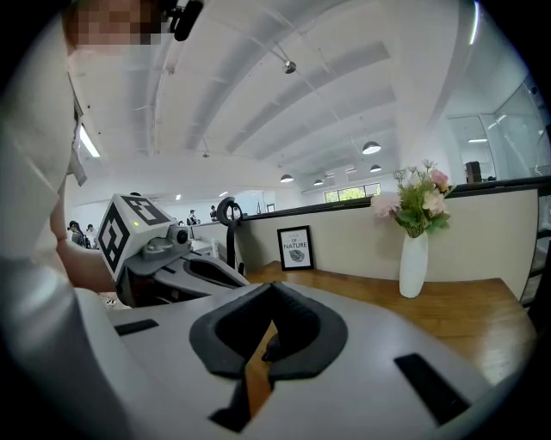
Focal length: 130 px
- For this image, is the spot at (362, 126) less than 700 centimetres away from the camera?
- yes
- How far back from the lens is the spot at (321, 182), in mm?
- 5334 millimetres
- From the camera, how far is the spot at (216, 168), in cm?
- 433 centimetres
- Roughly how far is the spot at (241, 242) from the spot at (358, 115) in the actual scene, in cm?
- 449 centimetres
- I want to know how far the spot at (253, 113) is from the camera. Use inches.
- 113 inches
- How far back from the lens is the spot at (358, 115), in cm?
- 274 centimetres
